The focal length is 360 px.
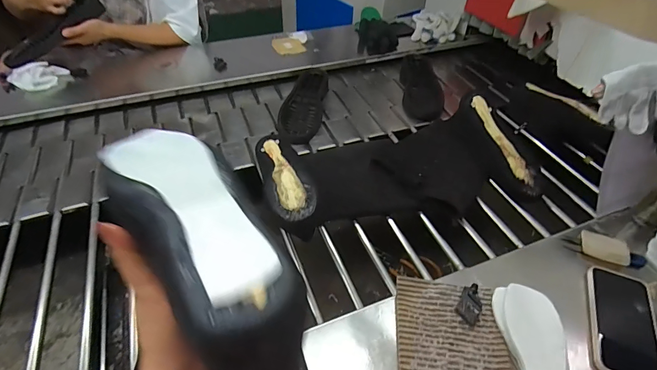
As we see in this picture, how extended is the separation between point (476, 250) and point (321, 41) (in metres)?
1.77

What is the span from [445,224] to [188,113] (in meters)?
0.66

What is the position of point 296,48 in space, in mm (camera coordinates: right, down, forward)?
(-93, -400, 1053)

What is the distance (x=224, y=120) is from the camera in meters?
0.89

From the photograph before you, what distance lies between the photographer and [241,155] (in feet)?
2.60

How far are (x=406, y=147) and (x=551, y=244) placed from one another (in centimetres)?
32.2

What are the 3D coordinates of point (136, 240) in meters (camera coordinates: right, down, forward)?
(-0.134, 0.039, 0.250)

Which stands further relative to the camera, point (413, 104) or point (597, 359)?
point (413, 104)

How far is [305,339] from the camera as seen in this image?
2.899ft

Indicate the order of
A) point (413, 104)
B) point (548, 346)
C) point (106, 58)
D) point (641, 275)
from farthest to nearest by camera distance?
1. point (106, 58)
2. point (413, 104)
3. point (641, 275)
4. point (548, 346)

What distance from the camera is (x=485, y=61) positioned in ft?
3.59

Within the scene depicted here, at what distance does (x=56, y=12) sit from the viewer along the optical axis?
87.0 cm

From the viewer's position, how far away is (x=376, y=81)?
103.8 cm

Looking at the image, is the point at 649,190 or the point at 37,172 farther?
the point at 37,172

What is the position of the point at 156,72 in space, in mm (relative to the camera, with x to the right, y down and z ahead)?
(-496, -323, 1038)

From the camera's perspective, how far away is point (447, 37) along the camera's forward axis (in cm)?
110.2

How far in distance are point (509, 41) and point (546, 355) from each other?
841mm

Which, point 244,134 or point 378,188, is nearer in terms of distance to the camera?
point 378,188

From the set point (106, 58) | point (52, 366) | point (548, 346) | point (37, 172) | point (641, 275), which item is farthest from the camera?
point (106, 58)

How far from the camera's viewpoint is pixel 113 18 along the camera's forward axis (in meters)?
1.01

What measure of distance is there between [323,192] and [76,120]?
61.5cm

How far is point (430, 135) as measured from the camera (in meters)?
0.79

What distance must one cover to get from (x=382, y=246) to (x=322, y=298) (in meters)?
0.18
